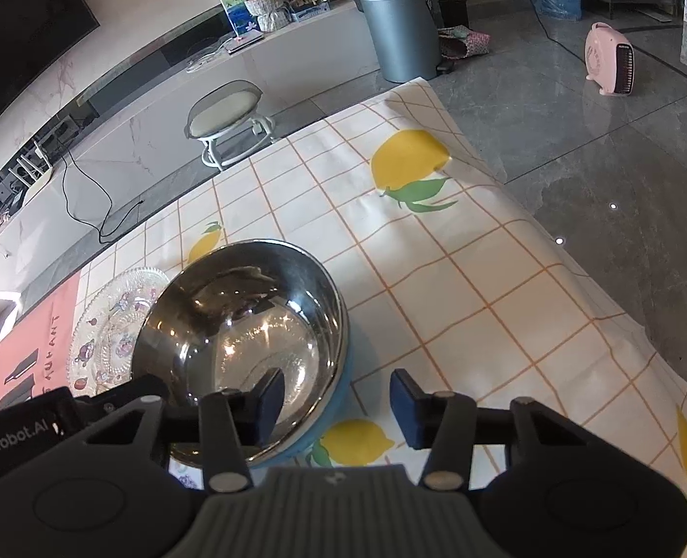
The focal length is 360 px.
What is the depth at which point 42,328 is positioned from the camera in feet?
1.180

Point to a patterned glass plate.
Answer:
(113, 321)

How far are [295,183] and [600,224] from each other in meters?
0.701

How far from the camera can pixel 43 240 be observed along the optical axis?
1.221m

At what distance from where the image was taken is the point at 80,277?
1.263 feet

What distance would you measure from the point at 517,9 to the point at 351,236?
2103 millimetres

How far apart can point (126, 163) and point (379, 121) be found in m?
1.238

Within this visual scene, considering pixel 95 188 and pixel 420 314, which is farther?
pixel 95 188

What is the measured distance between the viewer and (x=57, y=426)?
8.6 centimetres

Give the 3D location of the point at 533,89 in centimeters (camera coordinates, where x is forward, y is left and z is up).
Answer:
(101.6, -65.0, 65.3)

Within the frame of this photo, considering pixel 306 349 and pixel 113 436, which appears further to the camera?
pixel 306 349

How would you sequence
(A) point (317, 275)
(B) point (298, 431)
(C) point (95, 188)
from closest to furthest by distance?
(B) point (298, 431)
(A) point (317, 275)
(C) point (95, 188)

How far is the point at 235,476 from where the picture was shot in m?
0.056

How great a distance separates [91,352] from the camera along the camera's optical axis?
0.292m

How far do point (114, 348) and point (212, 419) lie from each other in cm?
28.1

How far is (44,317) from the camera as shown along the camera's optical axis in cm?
37.1

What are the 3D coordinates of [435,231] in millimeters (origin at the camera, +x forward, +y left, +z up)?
(264, -68, 35)

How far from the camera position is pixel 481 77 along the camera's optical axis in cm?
112.1
